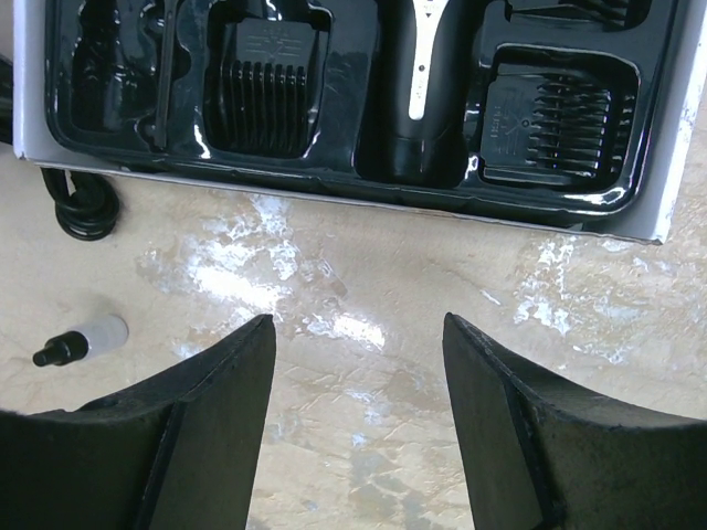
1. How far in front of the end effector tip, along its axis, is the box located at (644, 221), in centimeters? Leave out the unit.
3.9
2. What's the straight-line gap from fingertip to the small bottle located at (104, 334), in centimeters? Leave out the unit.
17.4
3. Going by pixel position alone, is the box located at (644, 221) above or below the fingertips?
above
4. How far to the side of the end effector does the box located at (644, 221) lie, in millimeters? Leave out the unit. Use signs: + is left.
-110
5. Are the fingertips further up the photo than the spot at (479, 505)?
yes
